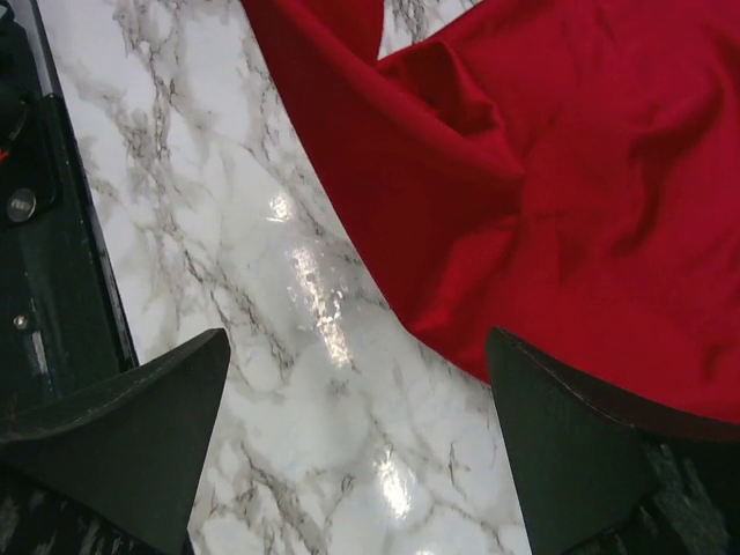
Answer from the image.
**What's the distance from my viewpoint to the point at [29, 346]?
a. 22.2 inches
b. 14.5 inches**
b

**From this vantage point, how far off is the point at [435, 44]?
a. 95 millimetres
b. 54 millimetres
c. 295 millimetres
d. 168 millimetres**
c

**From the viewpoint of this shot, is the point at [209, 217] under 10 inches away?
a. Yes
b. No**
b

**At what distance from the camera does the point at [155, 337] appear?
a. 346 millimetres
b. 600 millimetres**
a

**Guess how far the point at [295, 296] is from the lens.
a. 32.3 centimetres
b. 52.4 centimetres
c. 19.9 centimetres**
a

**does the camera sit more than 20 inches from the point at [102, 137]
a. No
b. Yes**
a

